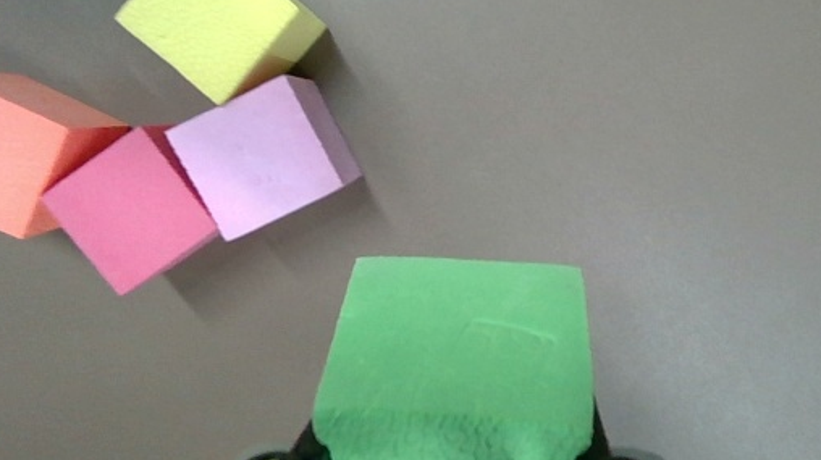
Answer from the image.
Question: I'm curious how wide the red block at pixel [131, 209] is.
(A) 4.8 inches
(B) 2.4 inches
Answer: (B)

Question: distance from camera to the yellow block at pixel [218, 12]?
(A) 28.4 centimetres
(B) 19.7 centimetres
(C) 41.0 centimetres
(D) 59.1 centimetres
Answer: (A)

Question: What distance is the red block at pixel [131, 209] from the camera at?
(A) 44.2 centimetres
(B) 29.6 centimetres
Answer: (B)

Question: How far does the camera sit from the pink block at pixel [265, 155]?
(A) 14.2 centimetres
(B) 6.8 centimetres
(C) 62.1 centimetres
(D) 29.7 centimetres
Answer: (D)

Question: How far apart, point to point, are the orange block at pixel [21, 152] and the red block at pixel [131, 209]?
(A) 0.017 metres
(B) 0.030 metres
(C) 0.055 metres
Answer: (C)

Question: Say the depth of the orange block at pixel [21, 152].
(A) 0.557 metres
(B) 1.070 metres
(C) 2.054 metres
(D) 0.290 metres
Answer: (D)

